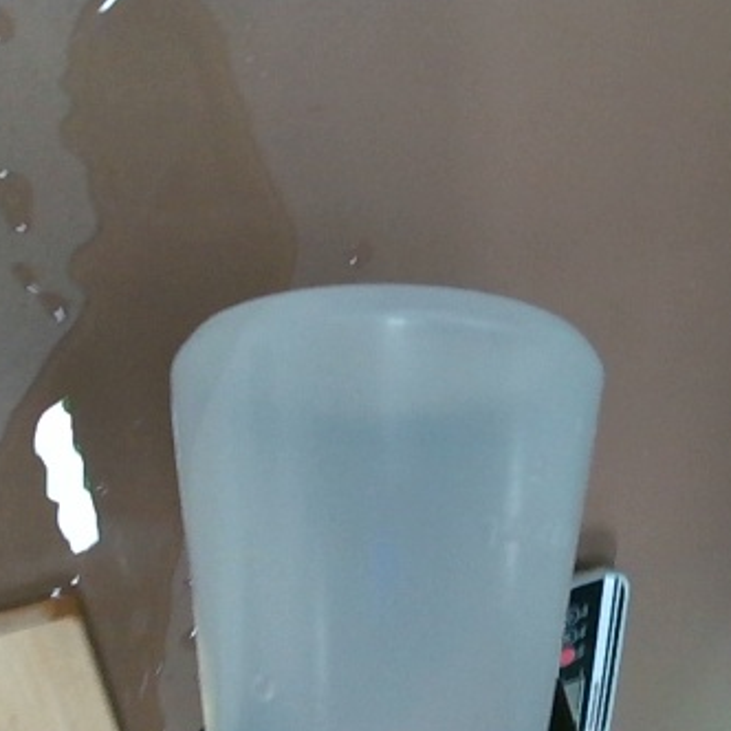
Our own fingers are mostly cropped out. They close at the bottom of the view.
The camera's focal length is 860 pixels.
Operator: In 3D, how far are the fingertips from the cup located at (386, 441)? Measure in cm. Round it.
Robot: 7
